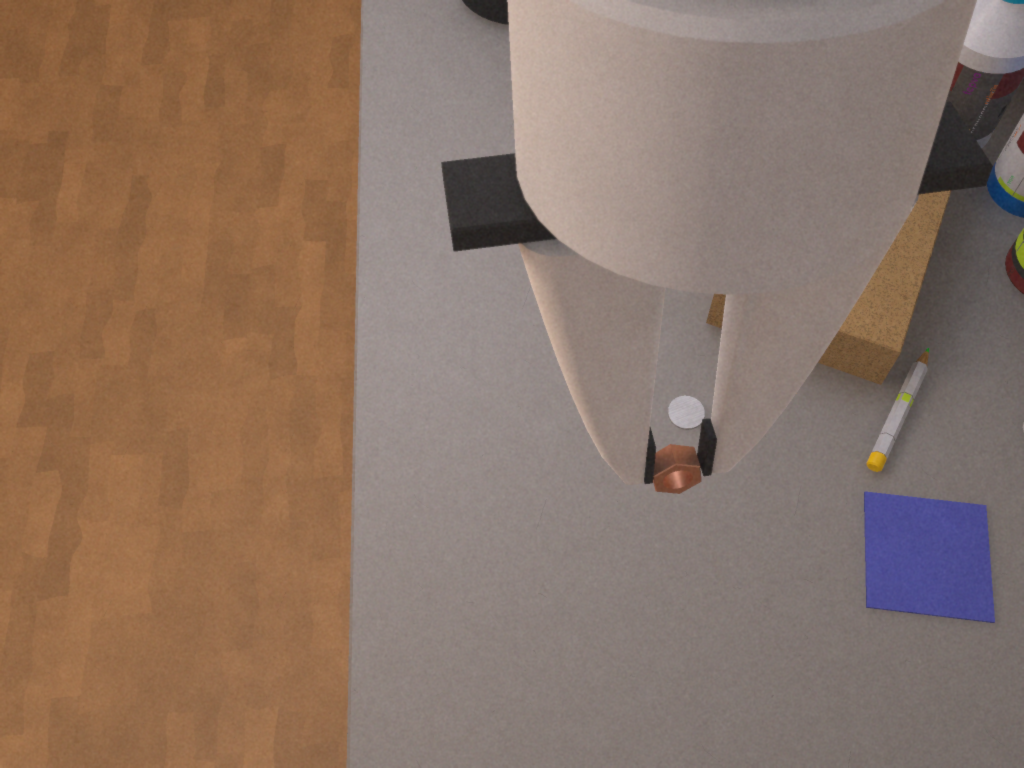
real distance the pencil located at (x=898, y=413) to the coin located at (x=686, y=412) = 126 mm
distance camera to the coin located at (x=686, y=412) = 664 mm
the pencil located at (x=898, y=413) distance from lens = 654 mm
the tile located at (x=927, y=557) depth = 619 mm
